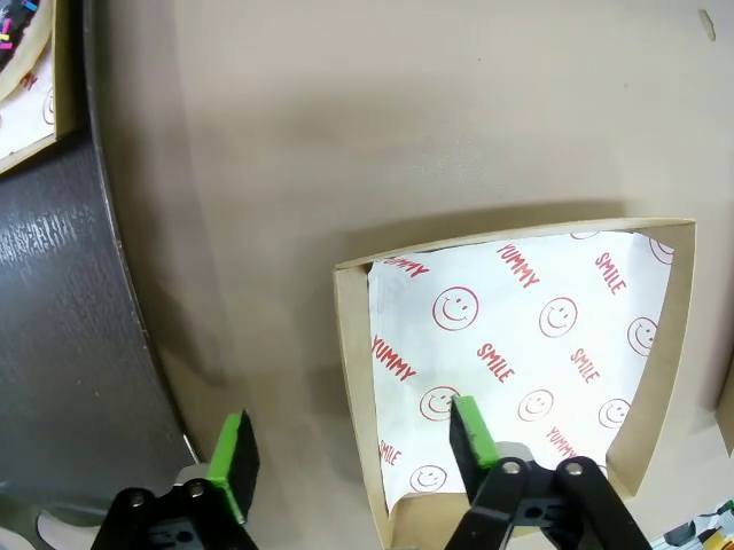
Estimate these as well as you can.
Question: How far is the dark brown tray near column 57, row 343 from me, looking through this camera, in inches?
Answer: From the viewpoint of this photo, the dark brown tray near column 57, row 343 is 6 inches away.

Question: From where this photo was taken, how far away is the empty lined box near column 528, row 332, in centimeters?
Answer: The camera is separated from the empty lined box near column 528, row 332 by 16 centimeters.

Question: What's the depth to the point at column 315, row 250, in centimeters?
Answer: Measured from the camera, the point at column 315, row 250 is 15 centimeters away.

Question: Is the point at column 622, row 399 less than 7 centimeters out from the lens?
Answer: No.

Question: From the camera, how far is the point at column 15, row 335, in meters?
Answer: The range from the camera to the point at column 15, row 335 is 0.15 meters.

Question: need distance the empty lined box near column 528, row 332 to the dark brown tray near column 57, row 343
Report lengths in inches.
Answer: A straight line from the empty lined box near column 528, row 332 to the dark brown tray near column 57, row 343 would be 8 inches long.

